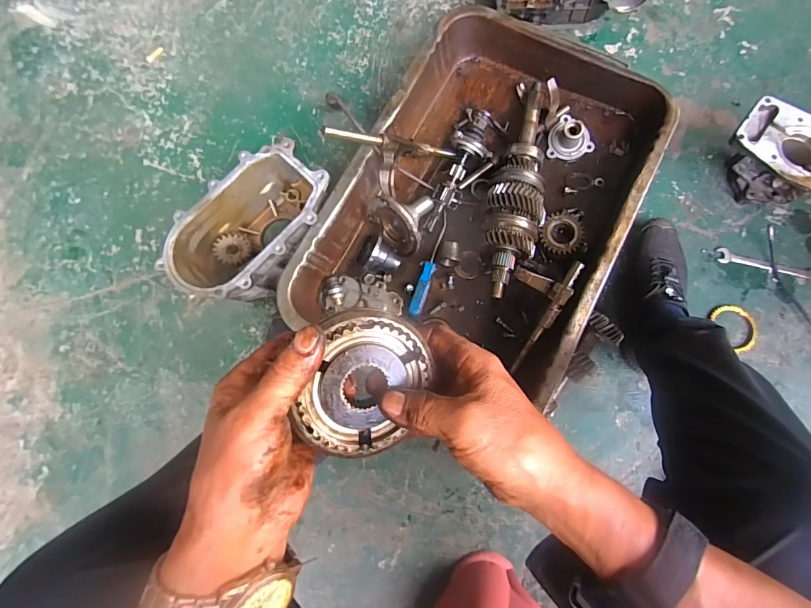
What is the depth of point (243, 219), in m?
0.631
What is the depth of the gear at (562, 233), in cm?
71.7
